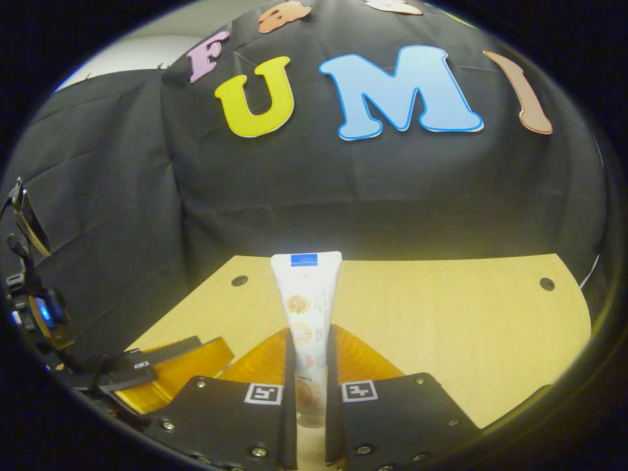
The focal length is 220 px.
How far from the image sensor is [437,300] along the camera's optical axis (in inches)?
14.45

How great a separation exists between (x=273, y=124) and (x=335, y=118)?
8.03 inches

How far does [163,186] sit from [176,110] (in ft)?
1.461

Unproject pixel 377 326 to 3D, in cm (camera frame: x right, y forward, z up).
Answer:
(12.0, 34.8, -19.2)

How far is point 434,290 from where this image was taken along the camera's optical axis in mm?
401

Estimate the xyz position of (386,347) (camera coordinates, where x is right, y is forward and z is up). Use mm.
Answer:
(124, 297, -214)

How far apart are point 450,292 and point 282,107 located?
2.343 ft

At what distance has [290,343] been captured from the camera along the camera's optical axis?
114 mm

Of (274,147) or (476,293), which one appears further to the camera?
(274,147)

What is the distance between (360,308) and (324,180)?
387 mm

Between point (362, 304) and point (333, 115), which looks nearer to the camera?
point (362, 304)

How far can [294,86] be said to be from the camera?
47.7 cm

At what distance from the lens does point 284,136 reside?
0.561 meters

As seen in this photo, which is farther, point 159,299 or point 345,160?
point 159,299

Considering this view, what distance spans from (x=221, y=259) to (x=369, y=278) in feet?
2.312

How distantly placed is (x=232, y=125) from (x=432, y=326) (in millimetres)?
867

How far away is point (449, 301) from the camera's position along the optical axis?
353 mm

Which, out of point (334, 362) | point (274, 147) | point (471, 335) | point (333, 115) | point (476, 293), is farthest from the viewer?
point (274, 147)

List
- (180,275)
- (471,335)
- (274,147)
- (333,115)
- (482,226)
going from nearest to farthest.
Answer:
(471,335), (482,226), (333,115), (274,147), (180,275)

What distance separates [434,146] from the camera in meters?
0.390

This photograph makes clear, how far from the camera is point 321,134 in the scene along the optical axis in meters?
0.515

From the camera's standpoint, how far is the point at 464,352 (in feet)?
0.744

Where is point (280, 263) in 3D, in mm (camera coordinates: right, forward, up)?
(-18, 109, -17)
